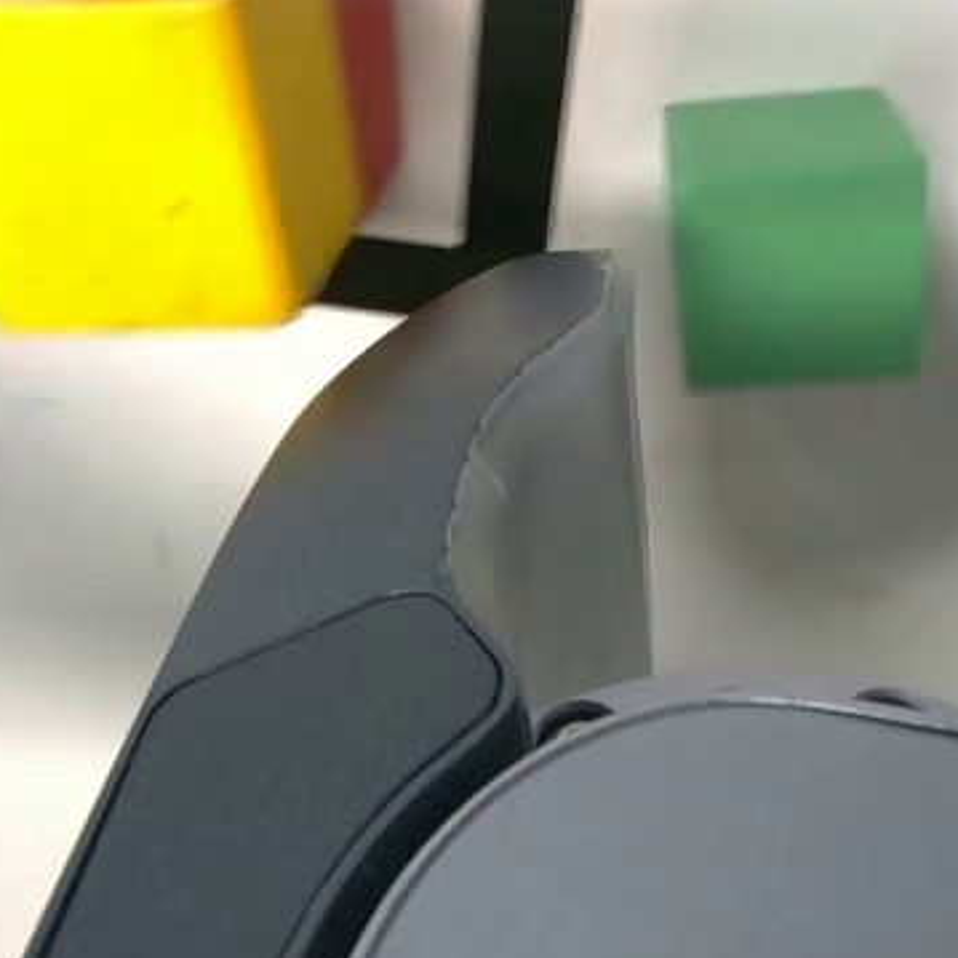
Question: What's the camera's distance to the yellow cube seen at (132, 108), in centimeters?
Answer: Around 11.5 cm

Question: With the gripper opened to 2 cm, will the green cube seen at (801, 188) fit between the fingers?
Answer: No

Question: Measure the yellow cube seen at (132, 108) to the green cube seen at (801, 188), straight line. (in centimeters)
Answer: Around 9.3 cm

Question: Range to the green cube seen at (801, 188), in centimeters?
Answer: Around 15.9 cm

